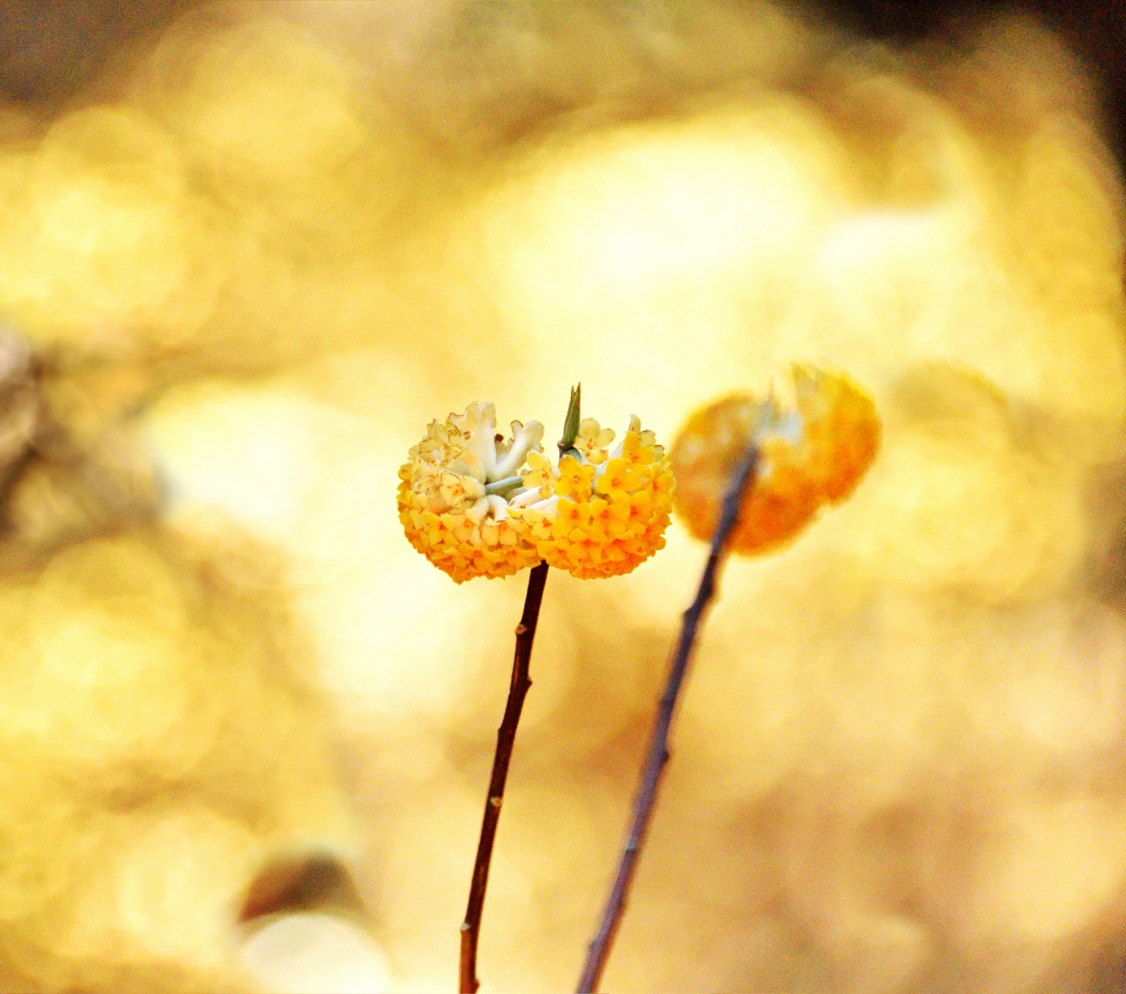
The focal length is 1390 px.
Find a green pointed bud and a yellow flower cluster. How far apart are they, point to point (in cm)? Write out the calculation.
Green pointed bud: at (571, 422), depth ~ 30.4 cm
Yellow flower cluster: at (534, 499), depth ~ 31.0 cm
Gap in the image plane ~ 1.9 cm
Depth gap = 31.0 - 30.4 = 0.6 cm
Distance = sqrt(gap in the image plane**2 + depth gap**2) = sqrt(1.9**2 + 0.6**2) = 2.0 cm
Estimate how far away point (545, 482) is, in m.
0.311
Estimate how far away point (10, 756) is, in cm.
46.1
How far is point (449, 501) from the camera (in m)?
0.306
